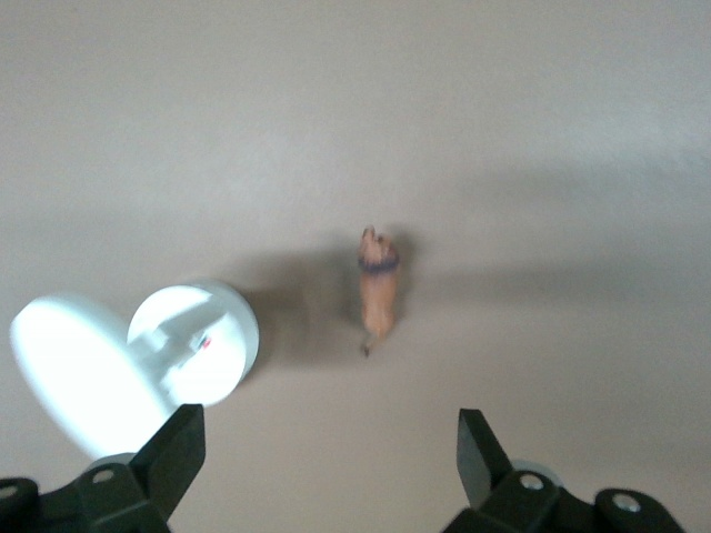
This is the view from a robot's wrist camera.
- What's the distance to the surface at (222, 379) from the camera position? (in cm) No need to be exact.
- 40 centimetres
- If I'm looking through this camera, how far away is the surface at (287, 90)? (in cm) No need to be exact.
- 38 centimetres
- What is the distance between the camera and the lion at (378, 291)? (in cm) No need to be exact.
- 35 centimetres
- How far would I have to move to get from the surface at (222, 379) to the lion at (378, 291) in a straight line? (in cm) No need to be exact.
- 17 centimetres
